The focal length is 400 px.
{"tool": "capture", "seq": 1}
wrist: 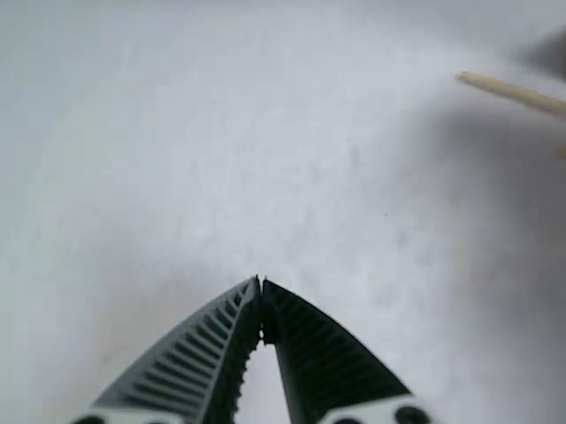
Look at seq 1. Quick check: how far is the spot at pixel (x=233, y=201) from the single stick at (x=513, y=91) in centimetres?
It comes to 17.2 cm.
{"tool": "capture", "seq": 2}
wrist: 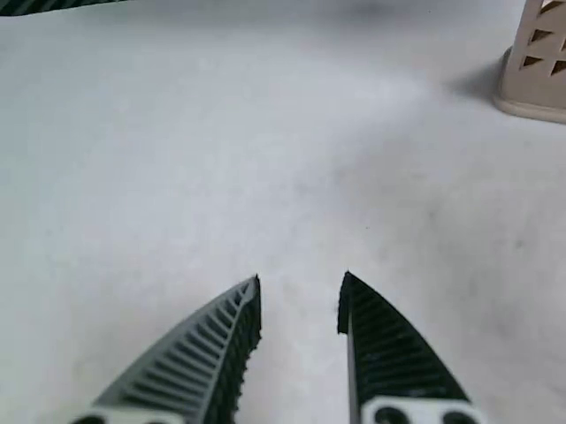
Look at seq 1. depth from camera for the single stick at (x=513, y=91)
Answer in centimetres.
Somewhere near 22.8 cm.
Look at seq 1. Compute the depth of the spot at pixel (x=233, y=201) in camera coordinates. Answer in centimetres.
Maybe 23.2 cm.
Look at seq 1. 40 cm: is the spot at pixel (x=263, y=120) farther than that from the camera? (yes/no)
No
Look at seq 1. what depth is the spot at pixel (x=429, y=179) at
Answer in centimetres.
That's 21.4 cm.
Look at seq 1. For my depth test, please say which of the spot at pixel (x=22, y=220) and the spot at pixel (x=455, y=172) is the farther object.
Farther: the spot at pixel (x=22, y=220)
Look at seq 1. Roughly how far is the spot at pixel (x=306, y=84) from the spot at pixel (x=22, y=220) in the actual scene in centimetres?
I get 20.3 cm.
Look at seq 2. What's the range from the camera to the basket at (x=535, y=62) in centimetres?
The basket at (x=535, y=62) sits about 23.2 cm away.
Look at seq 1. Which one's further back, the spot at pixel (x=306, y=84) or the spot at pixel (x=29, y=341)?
It's the spot at pixel (x=306, y=84).
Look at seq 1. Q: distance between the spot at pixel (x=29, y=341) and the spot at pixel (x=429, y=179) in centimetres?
Best guess: 23.4 cm.
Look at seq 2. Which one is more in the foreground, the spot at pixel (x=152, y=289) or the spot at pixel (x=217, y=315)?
The spot at pixel (x=217, y=315), it seems.
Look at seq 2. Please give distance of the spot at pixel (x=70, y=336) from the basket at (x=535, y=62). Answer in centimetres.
It comes to 30.0 cm.
